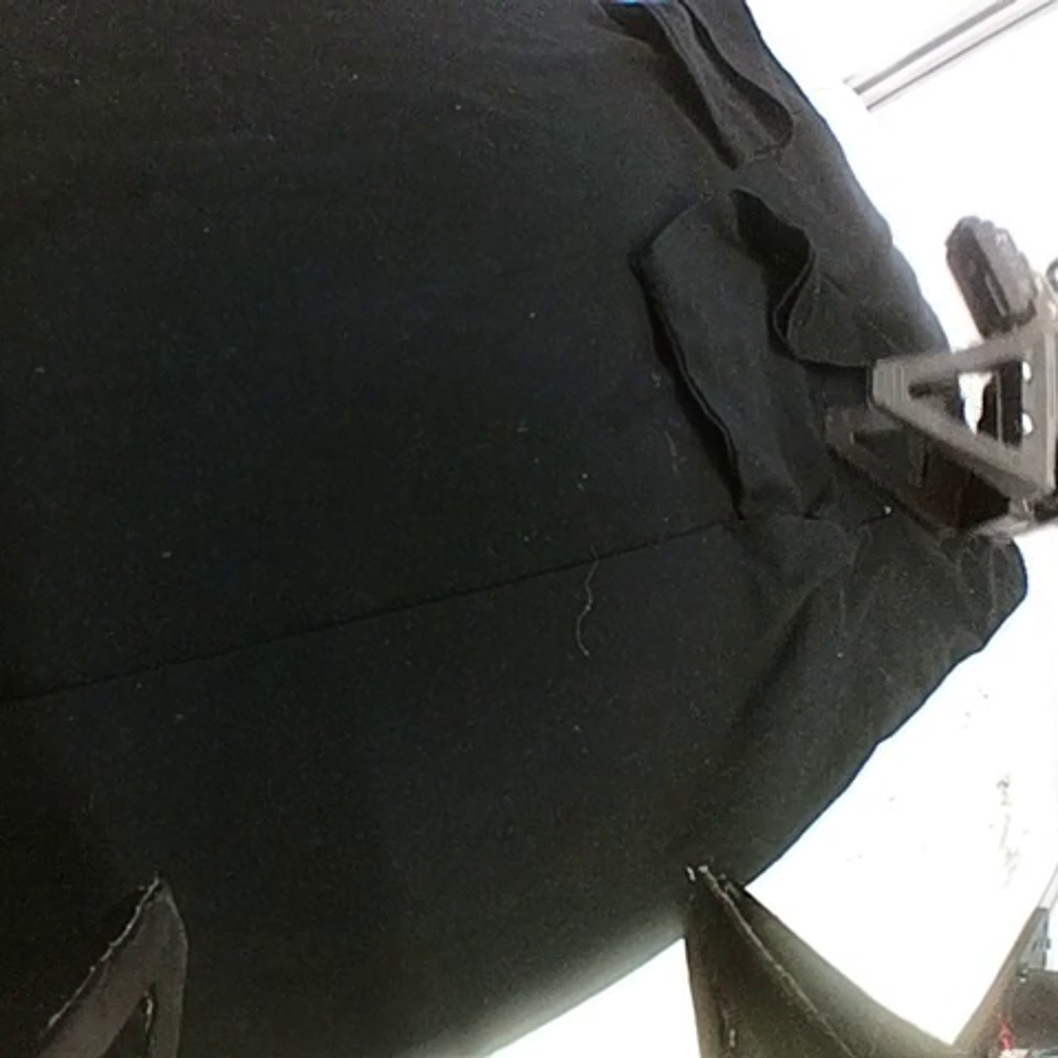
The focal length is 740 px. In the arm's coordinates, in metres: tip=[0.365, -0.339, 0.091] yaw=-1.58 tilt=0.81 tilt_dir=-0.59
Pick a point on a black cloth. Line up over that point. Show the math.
Black cloth: at (274, 479)
Going straight down, the gripper lands at: (265, 841)
Error right in the picture ≈ 0.001 m
Error up in the picture ≈ 0.087 m
Picture right, in the arm's axes = (cos(yaw), sin(yaw)) = (cos(-1.58), sin(-1.58)) = (-0.009, -1.000)
Picture up, in the arm's axes = (-sin(yaw), cos(yaw)) = (1.000, -0.009)
Move = error right × picture right + error up × picture up = 0.001 × (-0.009, -1.000) + 0.087 × (1.000, -0.009) = (0.087, -0.002) m
New position = tip + move = (0.365, -0.339) + (0.087, -0.002) = (0.452, -0.341) m
Length of the move = √(0.087² + (-0.002)²) = 0.087 m
Lined up before moving (within 0.02 m)? 0.087 ≥ 0.02, so no
